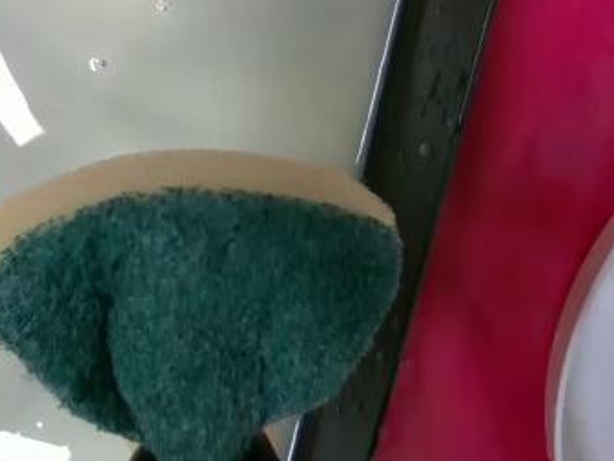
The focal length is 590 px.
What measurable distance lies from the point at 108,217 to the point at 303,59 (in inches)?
3.87

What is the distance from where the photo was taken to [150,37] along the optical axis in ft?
0.491

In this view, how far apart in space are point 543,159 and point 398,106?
4.6 cm

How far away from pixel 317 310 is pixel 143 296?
23mm

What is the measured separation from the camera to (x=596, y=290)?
17.8 cm

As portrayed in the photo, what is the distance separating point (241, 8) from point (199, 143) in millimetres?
36

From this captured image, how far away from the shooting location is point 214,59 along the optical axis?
153 millimetres

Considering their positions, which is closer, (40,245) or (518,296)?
(40,245)

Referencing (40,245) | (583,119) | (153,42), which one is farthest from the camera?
(583,119)

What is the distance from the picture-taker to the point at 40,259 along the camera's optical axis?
0.069 m

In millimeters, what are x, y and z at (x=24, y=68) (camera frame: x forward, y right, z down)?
(146, -74, -43)

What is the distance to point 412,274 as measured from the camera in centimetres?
13.5

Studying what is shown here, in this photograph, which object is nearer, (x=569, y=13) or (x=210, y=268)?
(x=210, y=268)

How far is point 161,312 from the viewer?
0.238 feet

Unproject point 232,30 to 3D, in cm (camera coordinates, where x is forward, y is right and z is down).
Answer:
(15.2, -1.9, -5.2)

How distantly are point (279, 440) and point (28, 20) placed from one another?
13.5 cm

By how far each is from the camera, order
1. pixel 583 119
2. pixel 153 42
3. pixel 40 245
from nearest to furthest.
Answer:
pixel 40 245, pixel 153 42, pixel 583 119

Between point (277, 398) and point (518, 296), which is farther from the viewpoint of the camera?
point (518, 296)

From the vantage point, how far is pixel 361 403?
0.143m

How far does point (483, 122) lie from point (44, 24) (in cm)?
11.8

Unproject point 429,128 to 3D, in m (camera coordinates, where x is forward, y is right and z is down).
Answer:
(0.137, 0.026, -0.022)

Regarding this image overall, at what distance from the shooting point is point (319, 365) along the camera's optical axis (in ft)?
0.267

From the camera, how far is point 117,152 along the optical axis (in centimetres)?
15.3
